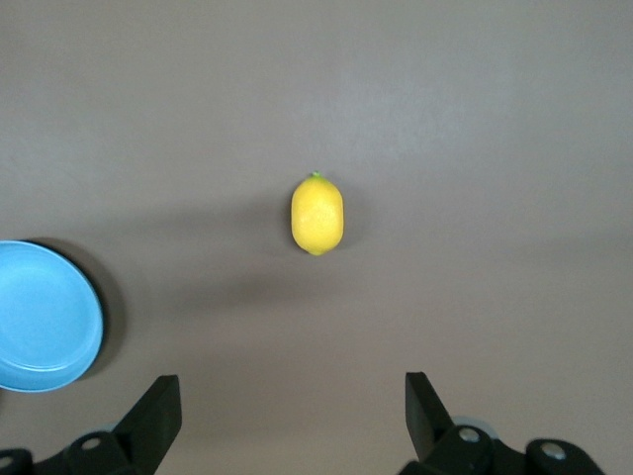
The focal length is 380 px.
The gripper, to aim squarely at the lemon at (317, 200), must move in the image up.
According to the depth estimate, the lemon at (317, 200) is 40.8 cm from the camera.
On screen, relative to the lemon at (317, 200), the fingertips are lower.
